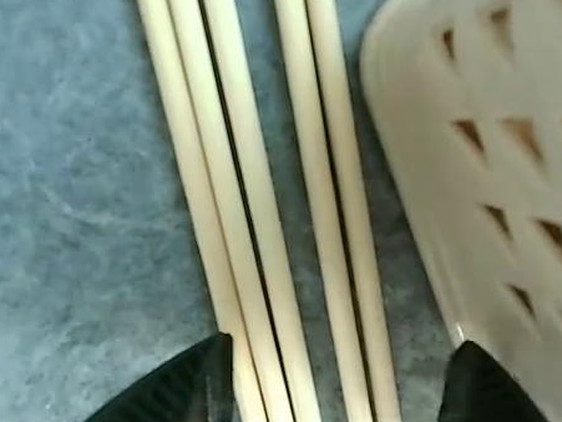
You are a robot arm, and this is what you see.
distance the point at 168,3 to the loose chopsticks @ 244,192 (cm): 4.1
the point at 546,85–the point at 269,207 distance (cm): 6.3
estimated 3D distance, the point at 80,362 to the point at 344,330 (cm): 6.0
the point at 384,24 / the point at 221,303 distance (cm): 6.9
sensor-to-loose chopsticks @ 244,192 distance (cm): 12.3
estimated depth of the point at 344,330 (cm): 12.9
